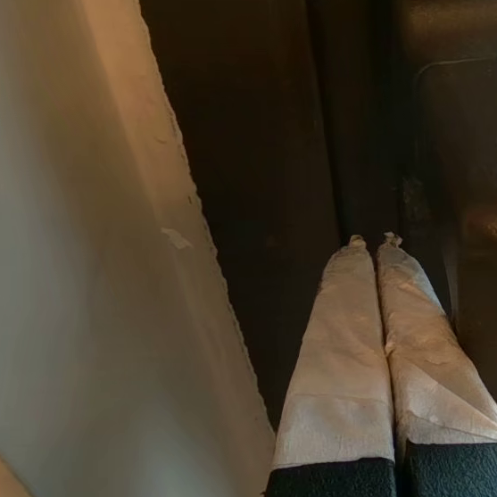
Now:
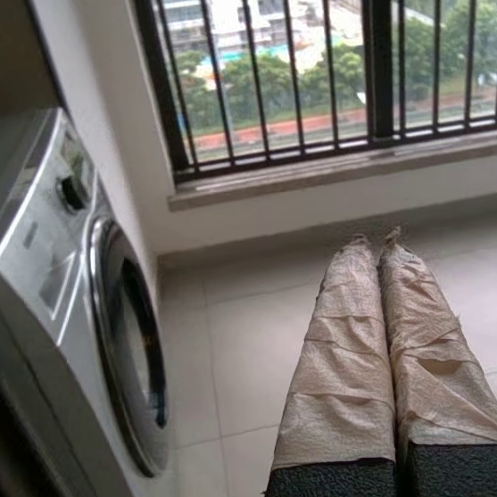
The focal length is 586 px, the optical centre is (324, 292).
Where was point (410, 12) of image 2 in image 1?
out of view
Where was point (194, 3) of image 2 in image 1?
out of view
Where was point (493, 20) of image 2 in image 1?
out of view
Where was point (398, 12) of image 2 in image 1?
out of view
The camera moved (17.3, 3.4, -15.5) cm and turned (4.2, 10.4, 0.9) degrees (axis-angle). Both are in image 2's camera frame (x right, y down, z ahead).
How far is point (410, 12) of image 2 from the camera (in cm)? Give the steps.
Same point in image 1: out of view, so can't triangulate
Depth ~ 184.7 cm
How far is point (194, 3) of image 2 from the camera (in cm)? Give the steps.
Same point in image 1: out of view, so can't triangulate
Depth ~ 167.6 cm
